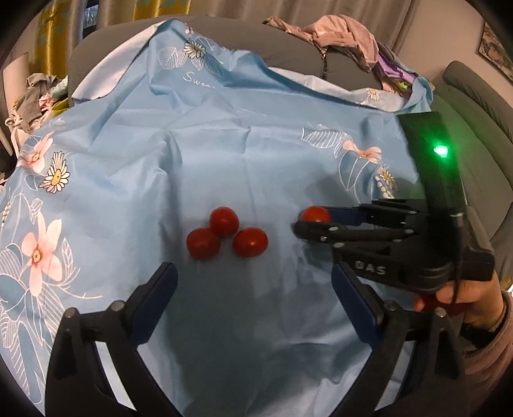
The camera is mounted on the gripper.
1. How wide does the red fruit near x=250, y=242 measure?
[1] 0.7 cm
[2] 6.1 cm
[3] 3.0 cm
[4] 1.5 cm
3
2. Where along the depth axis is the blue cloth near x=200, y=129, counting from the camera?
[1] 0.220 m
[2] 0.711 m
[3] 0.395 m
1
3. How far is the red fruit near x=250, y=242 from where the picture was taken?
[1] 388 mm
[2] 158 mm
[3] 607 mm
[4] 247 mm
2
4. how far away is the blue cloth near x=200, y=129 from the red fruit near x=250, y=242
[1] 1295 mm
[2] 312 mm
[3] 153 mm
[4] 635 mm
3
